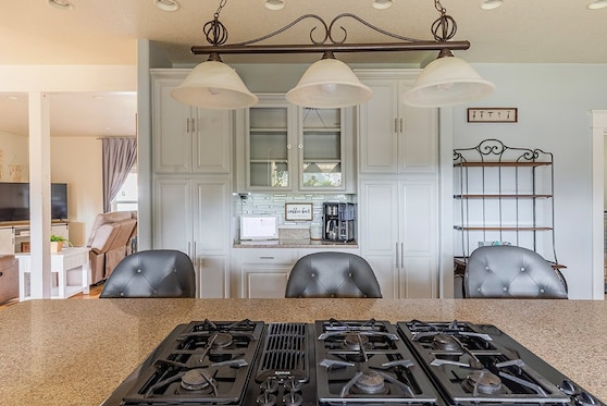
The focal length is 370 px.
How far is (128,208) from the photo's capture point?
808 centimetres

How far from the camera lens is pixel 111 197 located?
785cm

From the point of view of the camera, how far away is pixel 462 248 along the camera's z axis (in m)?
3.57

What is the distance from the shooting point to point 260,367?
0.92 meters

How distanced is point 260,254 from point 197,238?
56 cm

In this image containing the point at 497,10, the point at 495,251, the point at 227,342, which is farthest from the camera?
the point at 497,10

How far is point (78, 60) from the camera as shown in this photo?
349cm

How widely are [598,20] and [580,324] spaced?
8.27 feet

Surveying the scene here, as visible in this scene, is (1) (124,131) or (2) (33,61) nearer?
(2) (33,61)

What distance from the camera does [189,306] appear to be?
4.92 feet

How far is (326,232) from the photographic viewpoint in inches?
135

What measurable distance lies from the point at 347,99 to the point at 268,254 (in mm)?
1883

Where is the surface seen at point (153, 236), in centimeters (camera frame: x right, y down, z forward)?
(-128, 29, 314)

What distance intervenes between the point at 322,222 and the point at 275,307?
83.5 inches

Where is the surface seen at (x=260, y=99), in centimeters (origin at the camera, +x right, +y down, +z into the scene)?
(-38, -91, 326)

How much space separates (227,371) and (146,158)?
2.61 m

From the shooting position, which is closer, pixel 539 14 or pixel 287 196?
pixel 539 14

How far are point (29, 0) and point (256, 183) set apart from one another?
6.54 feet

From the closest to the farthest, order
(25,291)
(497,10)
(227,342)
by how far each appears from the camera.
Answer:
(227,342), (497,10), (25,291)

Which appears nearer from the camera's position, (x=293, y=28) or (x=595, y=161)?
(x=293, y=28)

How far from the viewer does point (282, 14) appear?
2.59m

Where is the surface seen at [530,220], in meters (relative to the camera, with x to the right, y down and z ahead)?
(2.22, 0.17, 3.59)

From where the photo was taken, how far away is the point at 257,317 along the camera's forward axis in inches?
53.7
